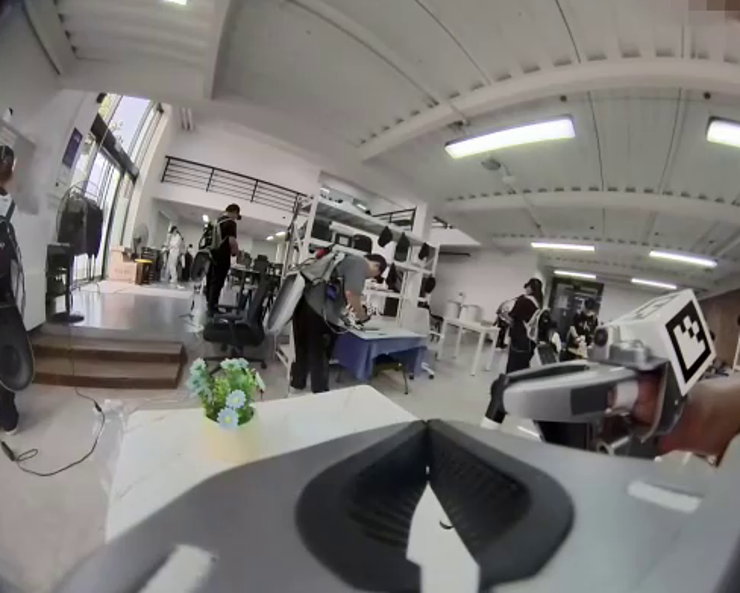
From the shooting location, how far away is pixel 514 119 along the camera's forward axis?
1570 mm

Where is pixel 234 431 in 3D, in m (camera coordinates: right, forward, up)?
(-0.250, 0.351, -0.231)

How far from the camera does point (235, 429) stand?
1.156 feet

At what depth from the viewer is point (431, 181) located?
3.375m

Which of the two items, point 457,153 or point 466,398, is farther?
point 466,398

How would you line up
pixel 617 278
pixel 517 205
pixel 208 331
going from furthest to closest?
pixel 617 278 > pixel 517 205 > pixel 208 331

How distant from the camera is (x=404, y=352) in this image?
2.390 metres

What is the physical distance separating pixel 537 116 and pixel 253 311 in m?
3.250

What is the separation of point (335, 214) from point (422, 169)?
1506 millimetres

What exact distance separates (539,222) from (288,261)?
4.164 meters

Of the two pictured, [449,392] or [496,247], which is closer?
[449,392]

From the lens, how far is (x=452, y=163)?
106.20 inches

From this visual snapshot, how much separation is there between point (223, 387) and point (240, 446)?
11.2cm

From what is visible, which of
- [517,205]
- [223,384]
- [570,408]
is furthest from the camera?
[517,205]

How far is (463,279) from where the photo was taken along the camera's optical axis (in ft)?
16.195

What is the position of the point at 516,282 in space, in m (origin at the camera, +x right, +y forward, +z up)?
(3.089, 4.226, 0.333)

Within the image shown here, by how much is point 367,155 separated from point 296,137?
2.957ft

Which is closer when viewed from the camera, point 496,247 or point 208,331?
point 208,331

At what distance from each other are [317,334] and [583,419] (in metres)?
1.846

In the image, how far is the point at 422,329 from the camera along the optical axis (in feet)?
10.484

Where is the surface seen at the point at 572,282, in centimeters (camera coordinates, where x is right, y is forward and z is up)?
(470.6, 408.2, 40.5)

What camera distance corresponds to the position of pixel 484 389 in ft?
8.712

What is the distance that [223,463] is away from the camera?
34.2 cm
